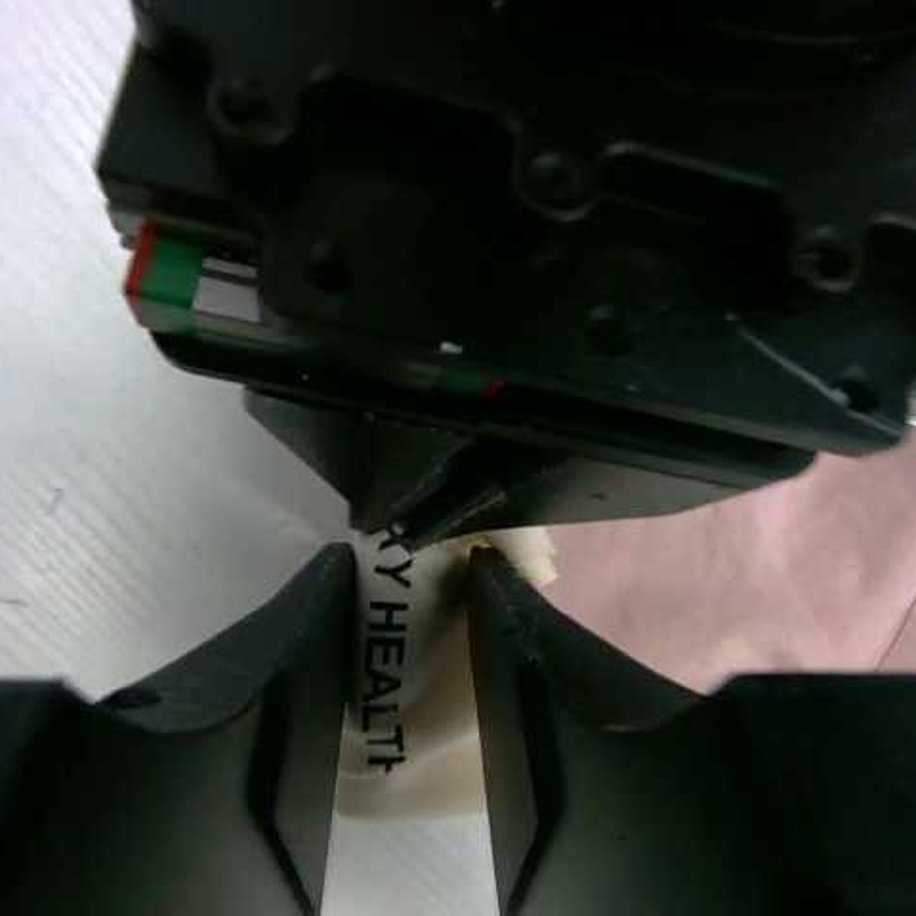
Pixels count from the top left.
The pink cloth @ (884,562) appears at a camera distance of 8.4 inches.
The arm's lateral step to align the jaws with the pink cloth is 5.4 inches right.
